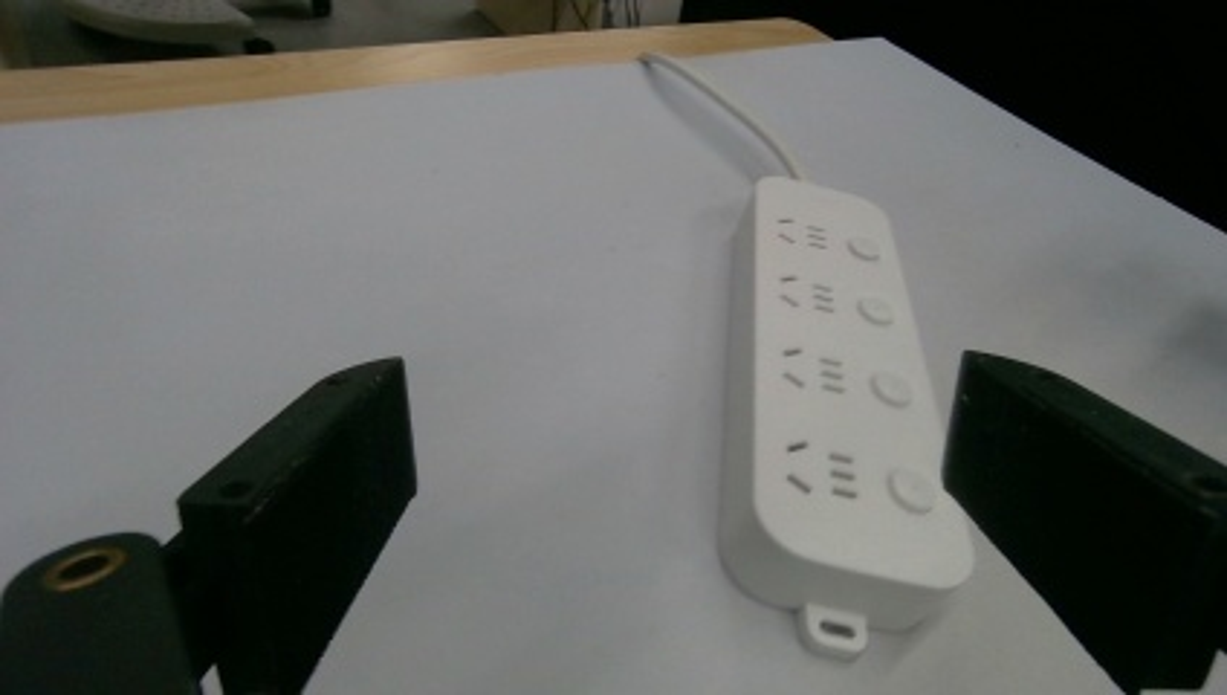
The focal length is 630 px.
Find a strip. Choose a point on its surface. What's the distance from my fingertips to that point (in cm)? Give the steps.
Where the fingertips would meet: pixel (667, 389), depth ~ 11.4 cm
Strip: pixel (840, 403), depth ~ 21.3 cm
Forward = object depth - fingertip depth = 21.3 - 11.4 = 9.9 cm
Right of the fingertips ~ 6.7 cm
Down from the fingertips ~ 1.2 cm
Straight-line distance = sqrt(forward**2 + right**2 + down**2) = sqrt(9.9**2 + 6.7**2 + 1.2**2) = 12.0 cm
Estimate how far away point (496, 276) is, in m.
0.269
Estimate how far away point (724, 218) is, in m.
0.331
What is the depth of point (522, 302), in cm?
26.1
